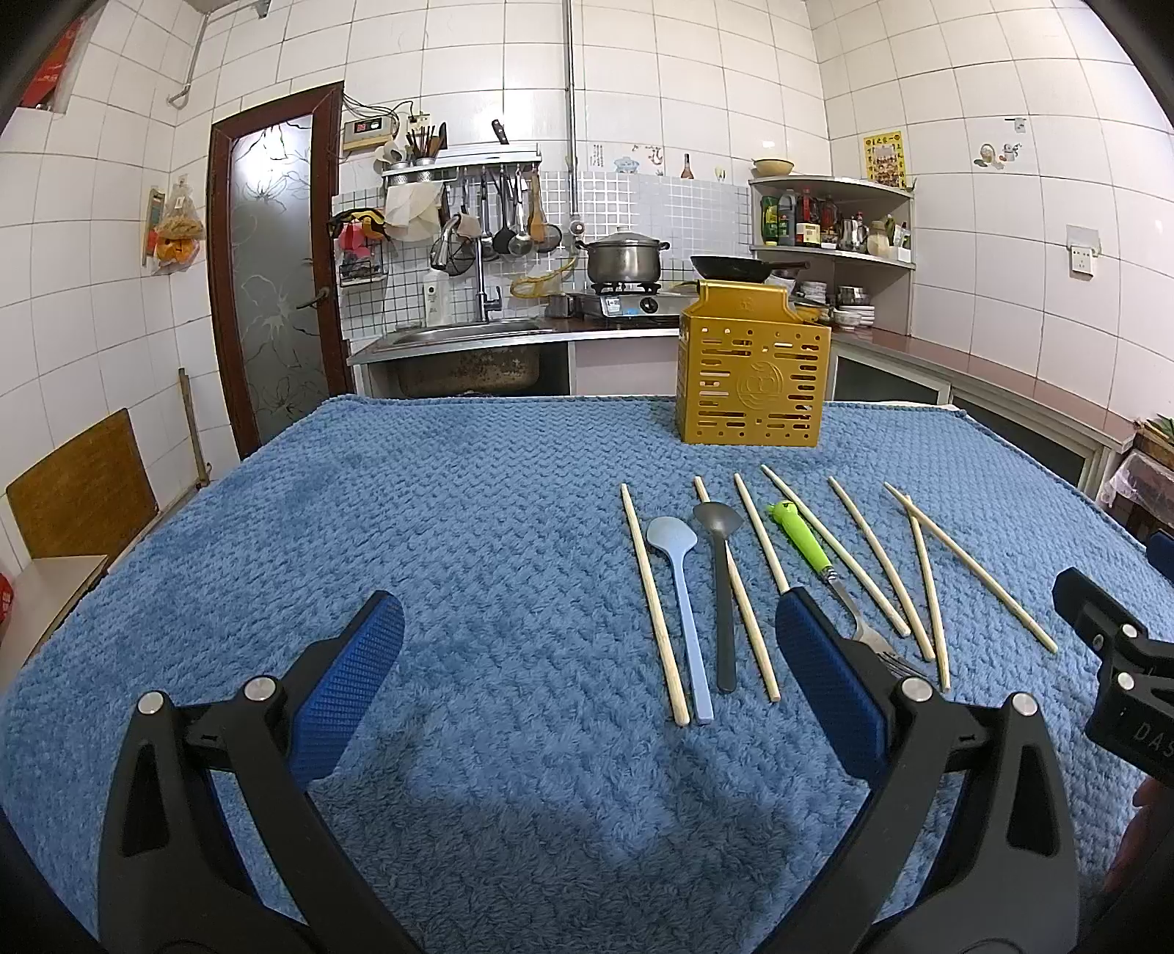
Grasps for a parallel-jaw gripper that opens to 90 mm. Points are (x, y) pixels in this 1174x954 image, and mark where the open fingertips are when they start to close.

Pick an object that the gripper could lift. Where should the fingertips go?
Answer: [[777, 540], [819, 533]]

